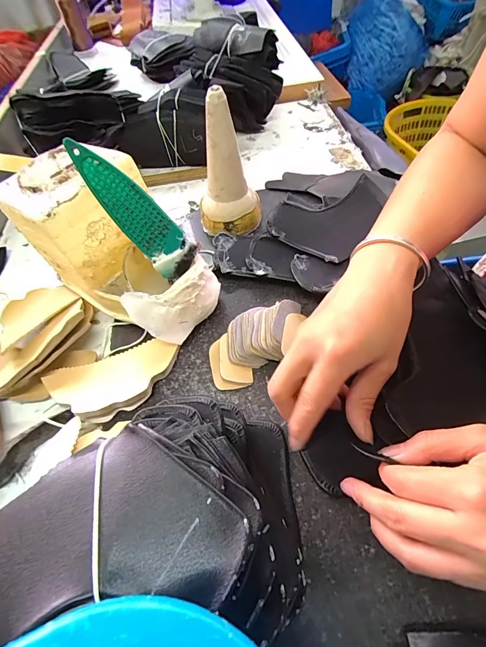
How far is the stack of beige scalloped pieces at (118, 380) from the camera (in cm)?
29.5
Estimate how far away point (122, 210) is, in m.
0.281
